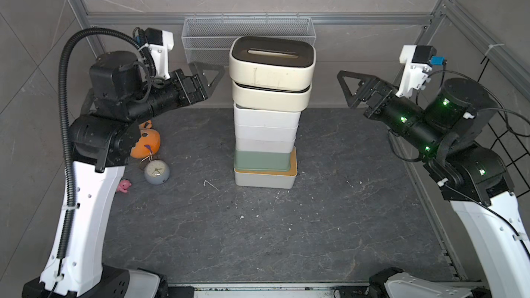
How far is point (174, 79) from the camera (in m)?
0.471
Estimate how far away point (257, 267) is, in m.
0.813
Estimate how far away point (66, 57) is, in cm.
37.0
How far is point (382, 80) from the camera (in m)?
0.455
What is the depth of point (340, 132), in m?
1.148
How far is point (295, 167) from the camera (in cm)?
92.0
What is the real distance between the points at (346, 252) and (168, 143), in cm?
75.7
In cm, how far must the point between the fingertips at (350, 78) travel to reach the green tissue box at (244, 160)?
44.4
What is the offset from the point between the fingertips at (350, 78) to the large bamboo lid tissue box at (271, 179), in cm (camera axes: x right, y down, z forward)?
-12.0, 28.0, 40.7
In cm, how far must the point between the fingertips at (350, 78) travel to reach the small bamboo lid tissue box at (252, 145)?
36.6
